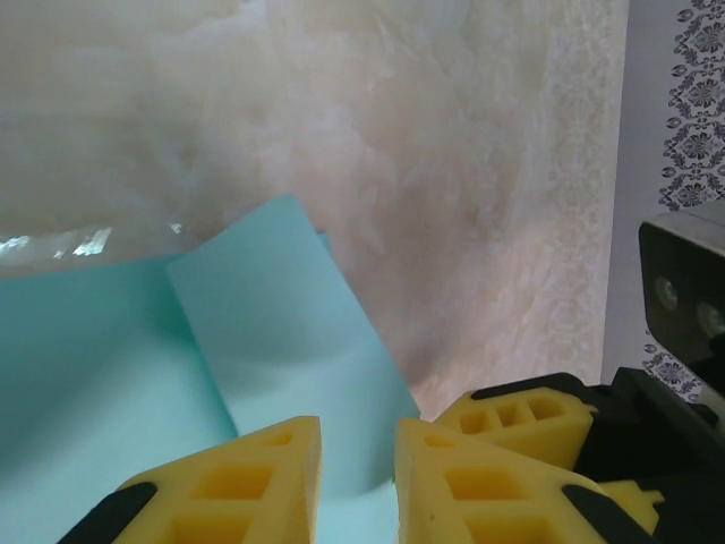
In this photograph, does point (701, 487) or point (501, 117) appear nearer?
point (701, 487)

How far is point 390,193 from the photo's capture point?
0.558ft

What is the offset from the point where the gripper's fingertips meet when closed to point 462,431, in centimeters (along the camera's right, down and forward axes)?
(3.1, 1.2, 3.8)

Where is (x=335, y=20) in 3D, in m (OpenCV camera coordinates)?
(-0.006, -0.079, 0.138)

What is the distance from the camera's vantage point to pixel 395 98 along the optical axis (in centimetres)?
16.6

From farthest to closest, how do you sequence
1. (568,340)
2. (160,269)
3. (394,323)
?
(568,340) → (394,323) → (160,269)

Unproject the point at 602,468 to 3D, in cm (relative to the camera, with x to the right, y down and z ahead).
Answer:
(6.9, 5.4, 12.3)

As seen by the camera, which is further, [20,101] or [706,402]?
[706,402]

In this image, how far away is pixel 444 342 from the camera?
0.218 meters

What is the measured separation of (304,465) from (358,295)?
0.310ft

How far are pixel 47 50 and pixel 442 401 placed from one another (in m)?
0.203

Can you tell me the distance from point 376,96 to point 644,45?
0.555 m

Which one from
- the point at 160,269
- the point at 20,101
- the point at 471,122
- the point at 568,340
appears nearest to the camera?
the point at 20,101

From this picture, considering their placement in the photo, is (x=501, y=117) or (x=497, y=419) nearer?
(x=497, y=419)

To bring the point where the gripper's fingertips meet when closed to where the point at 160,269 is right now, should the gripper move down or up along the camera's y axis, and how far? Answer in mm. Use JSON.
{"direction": "up", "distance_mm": 36}

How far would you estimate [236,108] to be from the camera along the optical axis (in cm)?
11.4

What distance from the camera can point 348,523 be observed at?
4.70 inches

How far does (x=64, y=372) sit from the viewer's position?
0.089m

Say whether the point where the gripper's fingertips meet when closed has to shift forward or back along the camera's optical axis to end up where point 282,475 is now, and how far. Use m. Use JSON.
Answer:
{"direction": "back", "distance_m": 0.028}

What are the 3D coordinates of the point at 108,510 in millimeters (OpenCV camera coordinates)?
(-32, 30, 57)

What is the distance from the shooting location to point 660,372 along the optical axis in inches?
23.92

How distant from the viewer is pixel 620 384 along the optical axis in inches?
5.29

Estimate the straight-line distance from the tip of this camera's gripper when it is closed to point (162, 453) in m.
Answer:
0.050

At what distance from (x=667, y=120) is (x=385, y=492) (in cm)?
61.7

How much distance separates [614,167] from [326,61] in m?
0.478

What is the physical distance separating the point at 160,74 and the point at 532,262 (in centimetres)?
27.3

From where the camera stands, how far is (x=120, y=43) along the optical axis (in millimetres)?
91
